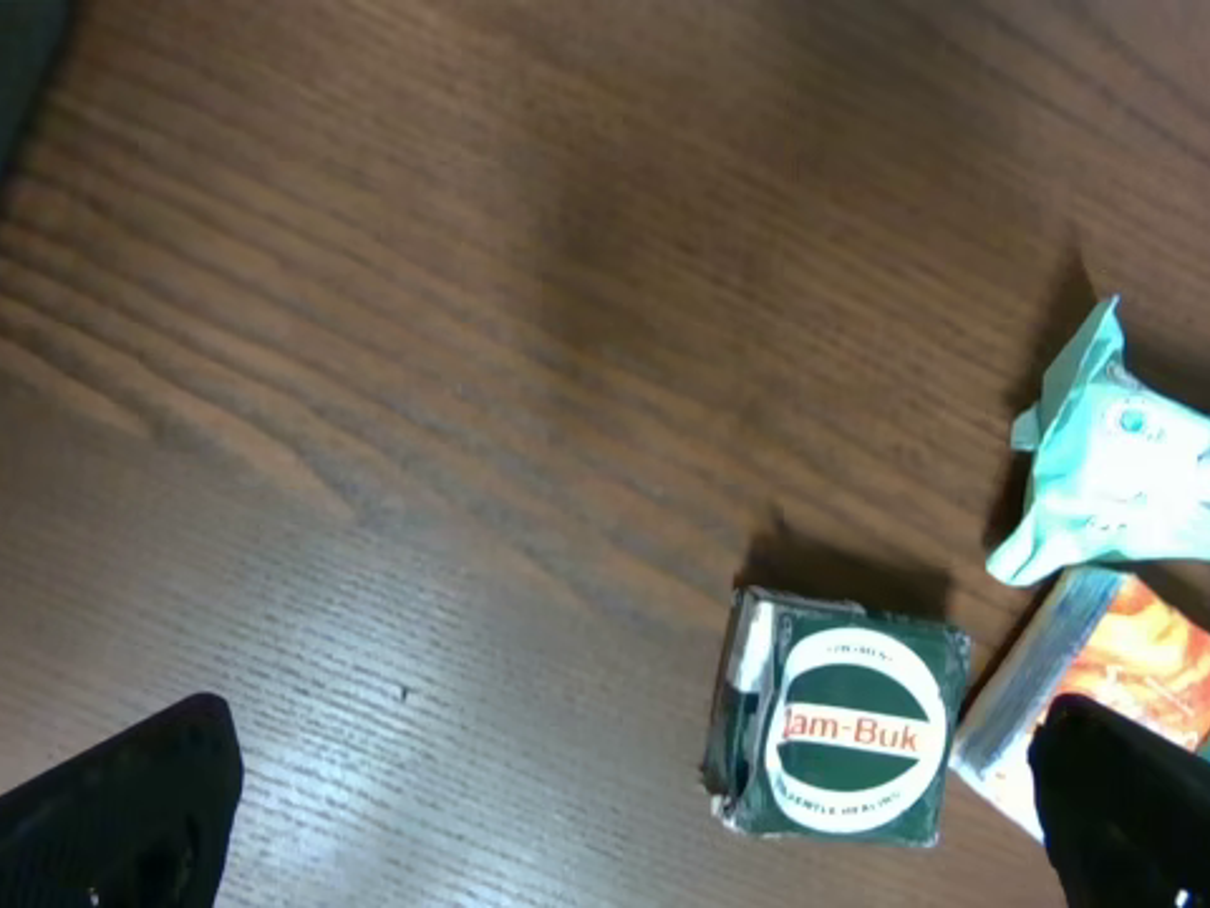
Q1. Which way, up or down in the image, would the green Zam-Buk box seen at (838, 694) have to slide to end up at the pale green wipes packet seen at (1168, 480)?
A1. up

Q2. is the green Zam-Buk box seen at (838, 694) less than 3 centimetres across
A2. No.

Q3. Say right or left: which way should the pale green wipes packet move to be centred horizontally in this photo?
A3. left

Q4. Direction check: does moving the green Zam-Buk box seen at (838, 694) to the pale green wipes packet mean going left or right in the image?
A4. right

